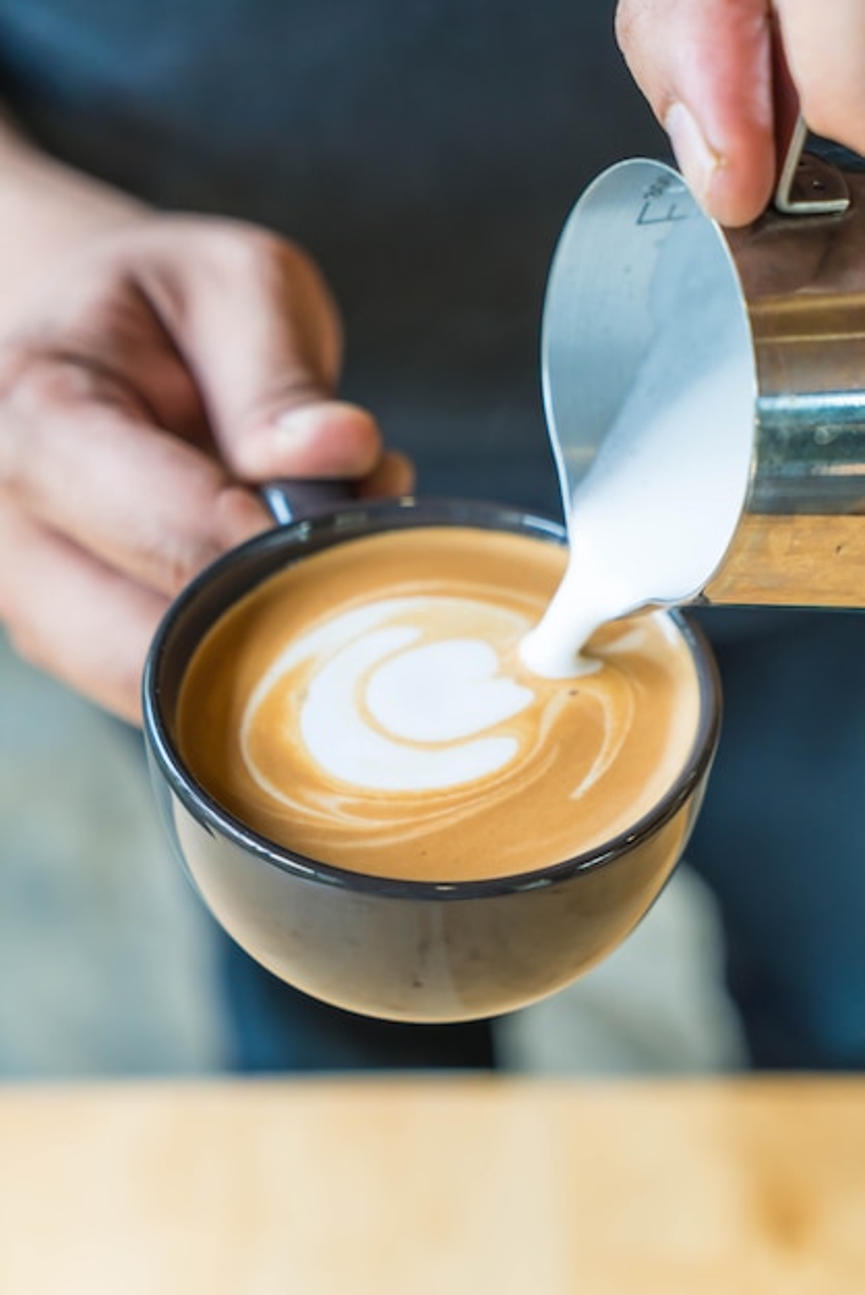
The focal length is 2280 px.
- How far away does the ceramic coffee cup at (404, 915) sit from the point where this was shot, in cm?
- 38cm
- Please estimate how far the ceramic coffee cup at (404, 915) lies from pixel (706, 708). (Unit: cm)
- 8cm
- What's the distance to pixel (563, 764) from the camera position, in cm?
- 44cm
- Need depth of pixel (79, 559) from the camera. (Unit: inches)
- 22in
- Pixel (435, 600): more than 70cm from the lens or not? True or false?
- False
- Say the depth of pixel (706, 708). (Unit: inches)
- 17in
